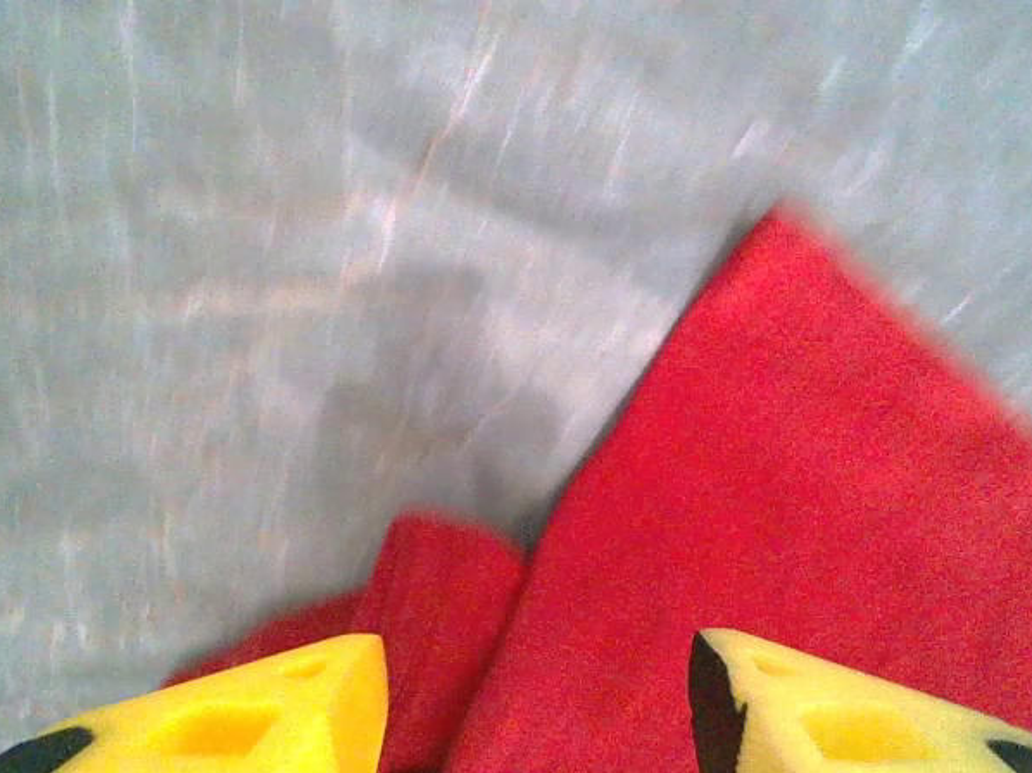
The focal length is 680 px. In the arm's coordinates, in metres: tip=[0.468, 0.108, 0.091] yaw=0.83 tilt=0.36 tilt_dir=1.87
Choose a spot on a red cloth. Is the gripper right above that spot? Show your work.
Red cloth: at (803, 483)
Where the gripper would land: (483, 529)
Offset right in the image ≈ 0.086 m
Offset up in the image ≈ 0.003 m
Image right, in the arm's axes = (cos(yaw), sin(yaw)) = (cos(0.83), sin(0.83)) = (0.675, 0.738)
Image up, in the arm's axes = (-sin(yaw), cos(yaw)) = (-0.738, 0.675)
Move = offset right · image right + offset up · image up = 0.086 · (0.675, 0.738) + 0.003 · (-0.738, 0.675) = (0.056, 0.065) m
Target = tip + move = (0.468, 0.108) + (0.056, 0.065) = (0.524, 0.173) m
Length of the move = √(0.056² + 0.065²) = 0.086 m
Lined up (within 0.02 m)? 0.086 ≥ 0.02, so no
